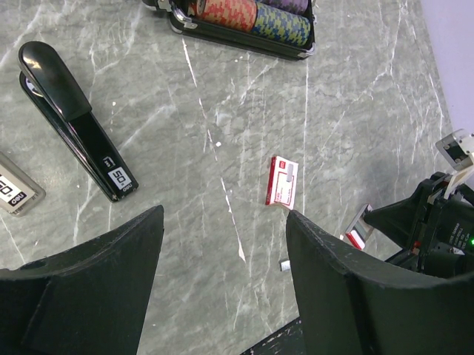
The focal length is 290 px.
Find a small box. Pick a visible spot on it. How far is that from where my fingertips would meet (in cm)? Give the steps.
Where the fingertips would meet: pixel (224, 213), depth ≈ 14.9 cm
Small box: pixel (284, 170), depth ≈ 39.5 cm
Ahead = object depth − fingertip depth = 39.5 − 14.9 = 24.6 cm
Right of the fingertips ≈ 7.1 cm
Down from the fingertips ≈ -3.0 cm
Straight-line distance = √(ahead² + right² + down²) = √(24.6² + 7.1² + (-3.0)²) = 25.8 cm
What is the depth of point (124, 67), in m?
0.320
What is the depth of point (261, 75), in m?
0.409
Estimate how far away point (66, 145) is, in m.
0.283
